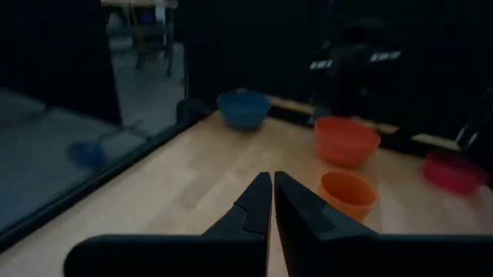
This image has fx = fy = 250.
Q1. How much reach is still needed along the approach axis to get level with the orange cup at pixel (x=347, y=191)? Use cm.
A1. Approx. 23.5 cm.

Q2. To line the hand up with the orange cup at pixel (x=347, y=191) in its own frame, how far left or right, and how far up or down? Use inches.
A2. Move 5.5 in to the right and 5.8 in down.

